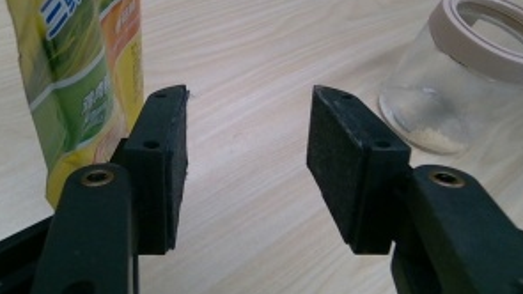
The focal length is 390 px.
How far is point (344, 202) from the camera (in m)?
0.087
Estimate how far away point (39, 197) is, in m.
0.215
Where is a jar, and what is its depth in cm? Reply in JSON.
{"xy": [484, 52], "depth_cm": 22.6}
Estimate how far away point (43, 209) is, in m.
0.211
